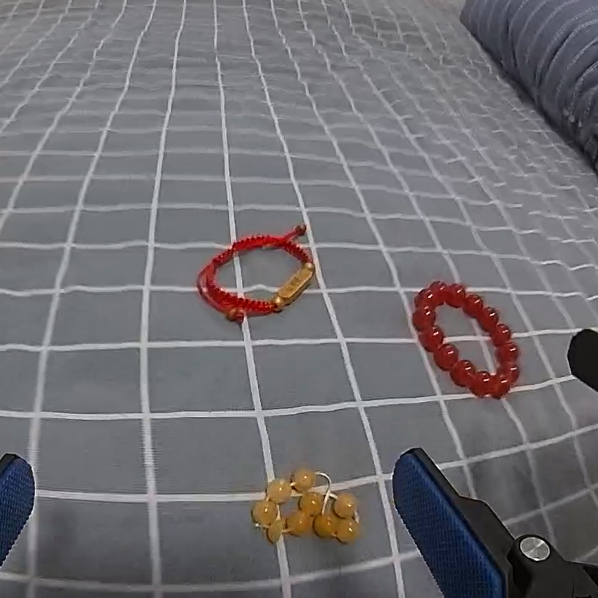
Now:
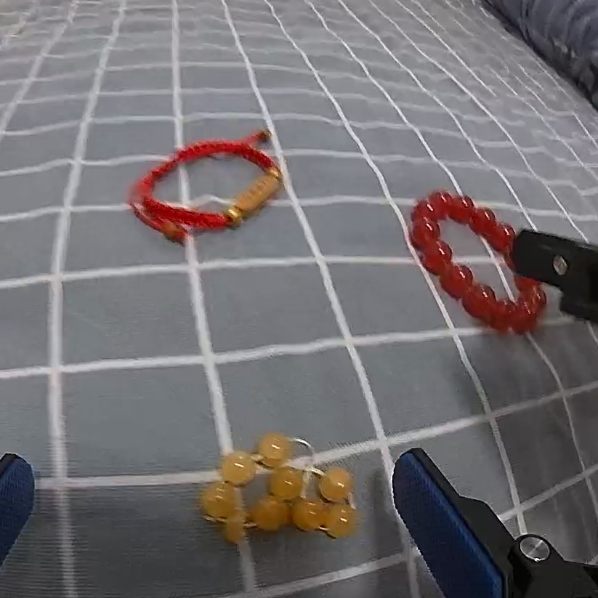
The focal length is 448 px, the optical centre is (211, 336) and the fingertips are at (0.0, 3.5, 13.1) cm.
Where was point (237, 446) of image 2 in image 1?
[278, 476]
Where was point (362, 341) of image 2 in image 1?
[369, 404]
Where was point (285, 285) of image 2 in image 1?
[315, 359]
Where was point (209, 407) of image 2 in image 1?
[259, 448]
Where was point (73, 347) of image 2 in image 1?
[158, 399]
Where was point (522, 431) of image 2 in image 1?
[489, 475]
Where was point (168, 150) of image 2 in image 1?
[224, 239]
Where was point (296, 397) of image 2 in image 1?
[320, 442]
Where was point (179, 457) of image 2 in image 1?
[237, 482]
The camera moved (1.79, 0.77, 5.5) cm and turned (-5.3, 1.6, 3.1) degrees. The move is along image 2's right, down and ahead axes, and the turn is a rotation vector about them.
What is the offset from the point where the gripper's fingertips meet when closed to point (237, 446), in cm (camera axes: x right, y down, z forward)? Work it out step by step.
Match in image 1: (278, 476)
Lens distortion: too large to triangulate
Depth ≈ 13.0 cm
Right of the camera = (x - centre x) * depth / focal length = (237 - 211) * 13.0 / 448 = 0.8 cm
Down from the camera = (y - centre y) * depth / focal length = (446 - 336) * 13.0 / 448 = 3.2 cm
Offset = (right, down, depth) - fingertips = (0.8, 3.2, 13.0) - (0.0, 3.5, 13.1) = (0.8, -0.3, -0.1) cm
If I closed now, would that point be between the fingertips? yes
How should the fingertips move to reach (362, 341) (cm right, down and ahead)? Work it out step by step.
Match in image 1: (369, 404)
Lens distortion: too large to triangulate
Depth ≈ 15.2 cm
Right of the camera ≈ 5.3 cm
Down from the camera ≈ 0.2 cm
Offset = (right, down, depth) - fingertips = (5.3, 0.2, 15.2) - (0.0, 3.5, 13.1) = (5.3, -3.3, 2.1) cm
If I closed now, would that point be between the fingertips? no
